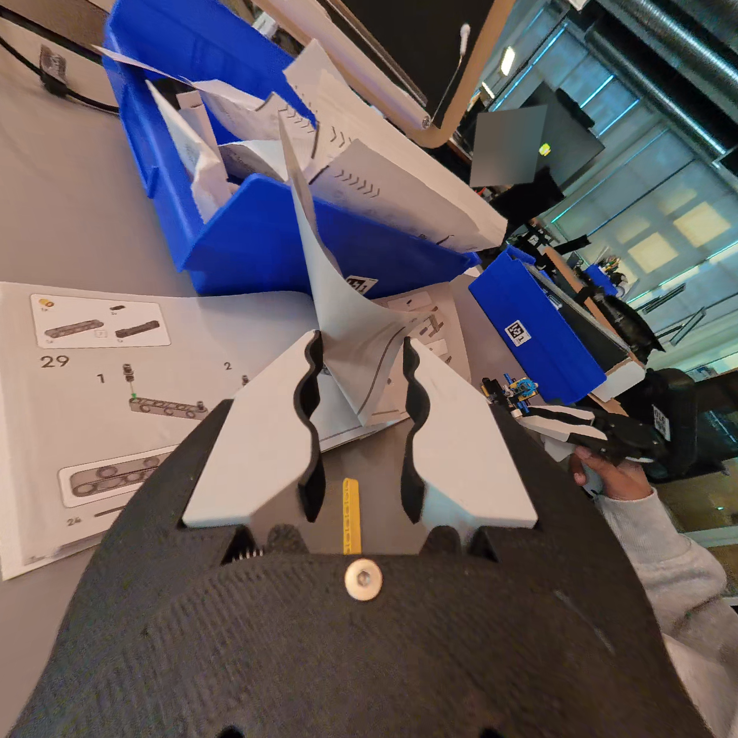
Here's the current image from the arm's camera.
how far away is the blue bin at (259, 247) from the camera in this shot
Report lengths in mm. 190 millimetres.
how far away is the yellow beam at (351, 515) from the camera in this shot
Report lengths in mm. 196 millimetres.
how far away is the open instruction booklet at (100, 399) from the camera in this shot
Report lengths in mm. 147 millimetres.
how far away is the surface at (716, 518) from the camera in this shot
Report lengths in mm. 3103 millimetres.
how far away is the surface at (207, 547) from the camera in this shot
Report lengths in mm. 58 millimetres.
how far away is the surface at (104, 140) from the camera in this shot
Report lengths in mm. 232 millimetres.
